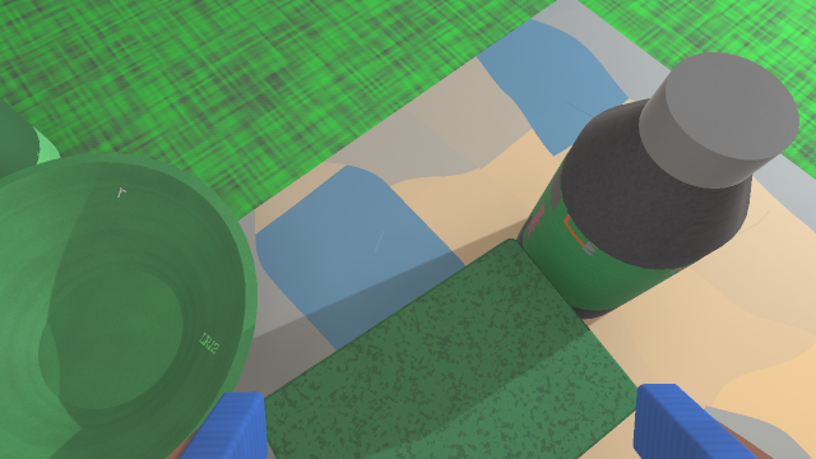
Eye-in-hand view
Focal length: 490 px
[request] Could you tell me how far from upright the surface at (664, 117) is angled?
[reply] Around 1°.
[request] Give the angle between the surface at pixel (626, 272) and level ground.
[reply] Around 90°.
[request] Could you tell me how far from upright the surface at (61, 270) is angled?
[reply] Around 48°.
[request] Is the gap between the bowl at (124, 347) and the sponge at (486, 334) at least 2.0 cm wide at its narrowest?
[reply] No.
